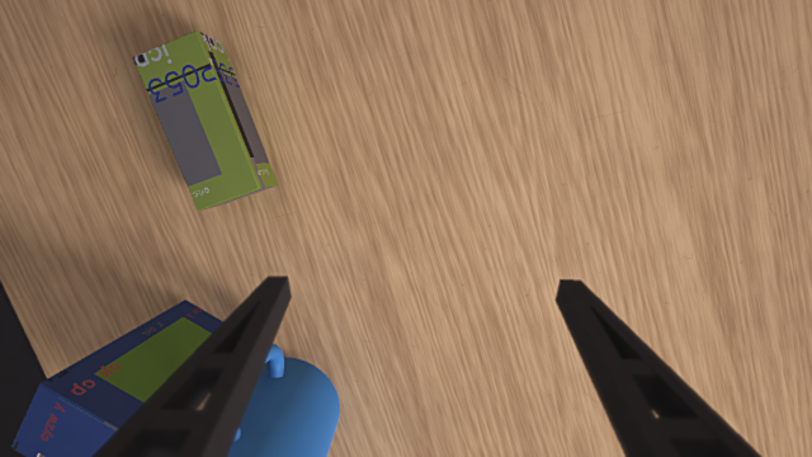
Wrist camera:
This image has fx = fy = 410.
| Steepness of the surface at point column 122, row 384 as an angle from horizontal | 90 deg |
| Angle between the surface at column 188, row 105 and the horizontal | 0 deg |
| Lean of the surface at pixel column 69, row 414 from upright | 90 deg |
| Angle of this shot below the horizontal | 79 deg |
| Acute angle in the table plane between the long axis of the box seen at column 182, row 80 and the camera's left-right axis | 71 deg |
